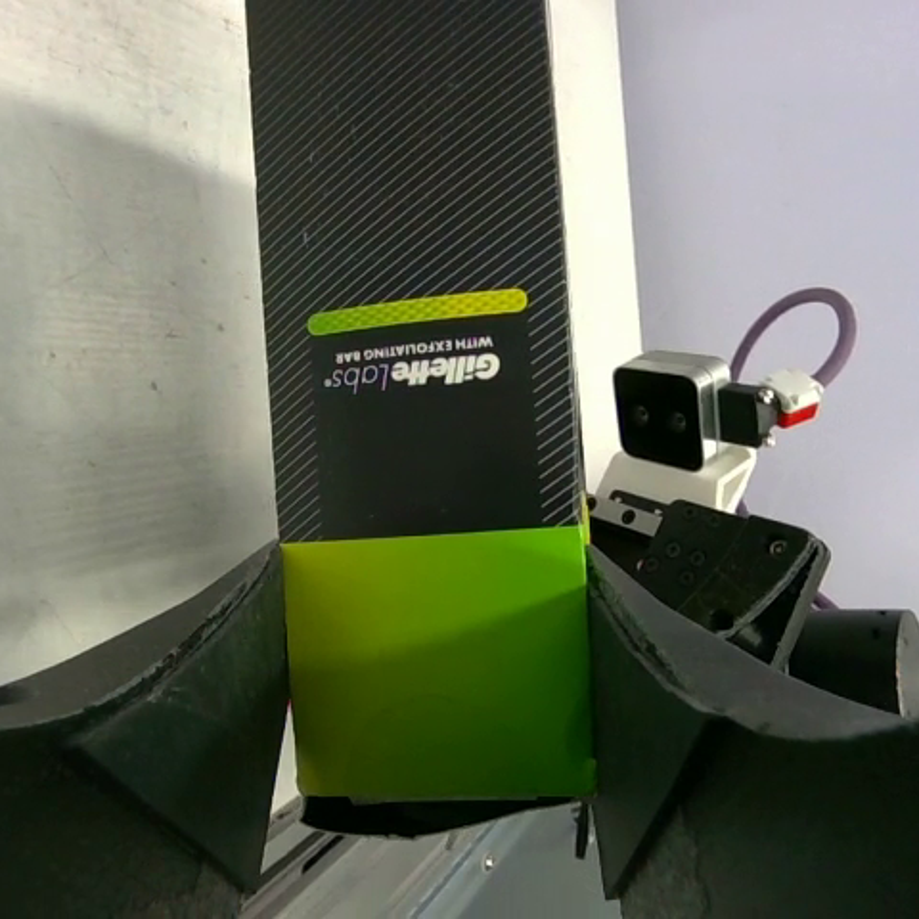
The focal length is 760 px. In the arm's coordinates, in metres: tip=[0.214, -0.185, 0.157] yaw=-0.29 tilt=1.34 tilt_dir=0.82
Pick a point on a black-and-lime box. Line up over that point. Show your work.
Black-and-lime box: pixel (425, 445)
Spot straight below the gripper: (24, 563)
Offset right in the image ~ -0.026 m (measured parallel to the ground, though from here the point appears right of the landing spot)
Offset up in the image ~ 0.016 m
Image right, in the arm's axes = (cos(yaw), sin(yaw)) = (cos(-0.29), sin(-0.29)) = (0.958, -0.286)
Image up, in the arm's axes = (-sin(yaw), cos(yaw)) = (0.286, 0.958)
Move = offset right * image right + offset up * image up = -0.026 * (0.958, -0.286) + 0.016 * (0.286, 0.958) = (-0.020, 0.023) m
New position = tip + move = (0.214, -0.185) + (-0.020, 0.023) = (0.194, -0.162) m
Distance to move = sqrt((-0.020)**2 + 0.023**2) = 0.030 m
Lined up before the move (within 0.02 m)? 0.030 >= 0.02, so no
